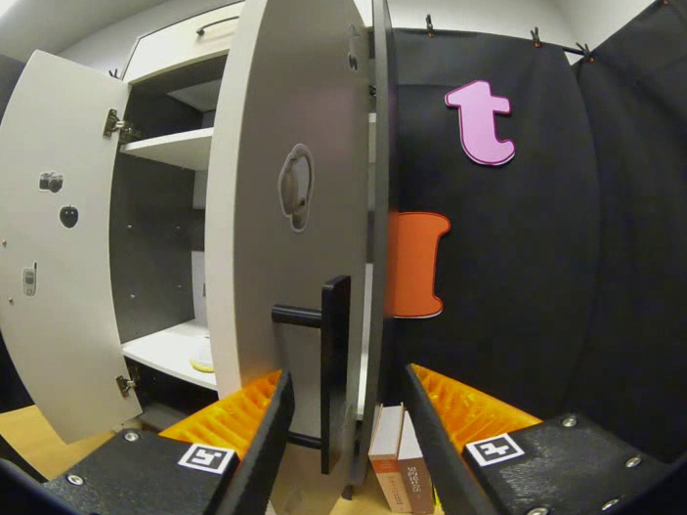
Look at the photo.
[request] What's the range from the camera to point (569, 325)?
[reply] About 27.1 inches from the camera.
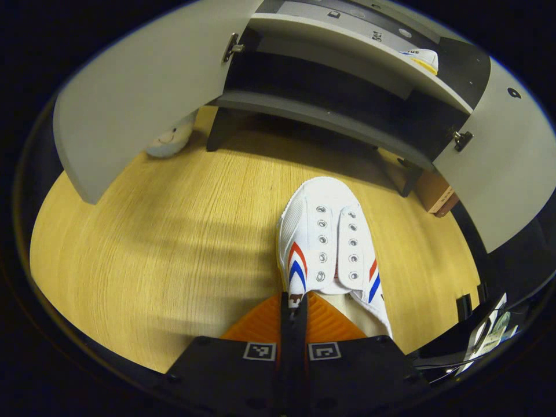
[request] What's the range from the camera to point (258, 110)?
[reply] About 9.2 inches from the camera.
